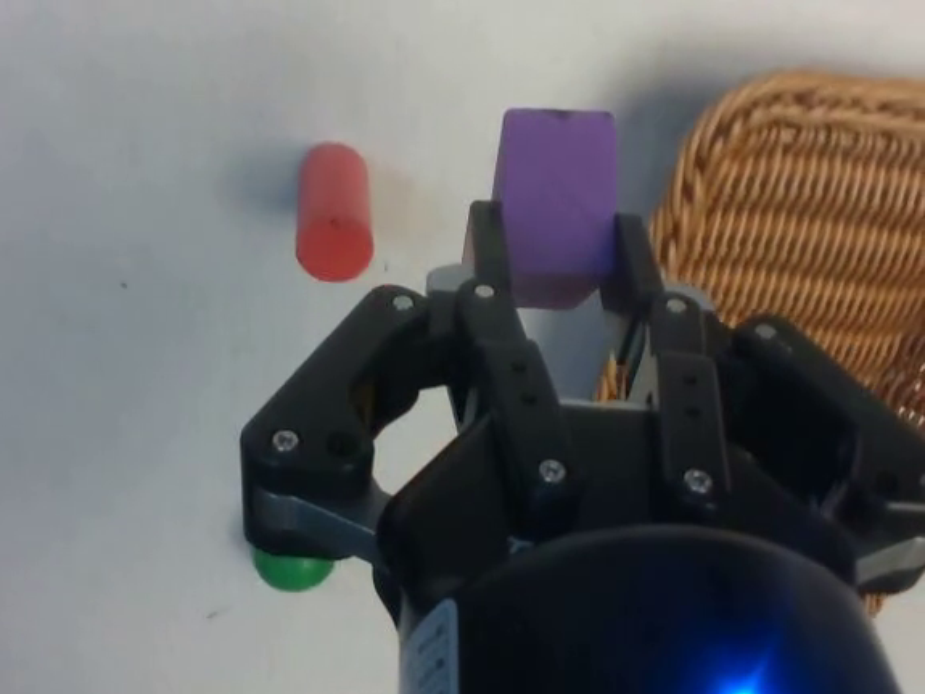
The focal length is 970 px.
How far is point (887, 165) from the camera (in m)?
0.41
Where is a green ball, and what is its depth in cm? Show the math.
Position in the image: (287, 572)
Endpoints: (257, 567), (323, 578)
Apparent span = sqrt((323 - 257)**2 + (578 - 567)**2) = 67 px
True span ~ 3.4 cm
Depth = focal length * true span / apparent span = 970 * 3.4 / 67 = 49.2 cm
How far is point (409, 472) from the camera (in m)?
0.51
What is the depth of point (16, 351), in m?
0.44
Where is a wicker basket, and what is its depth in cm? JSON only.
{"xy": [790, 216], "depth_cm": 42.1}
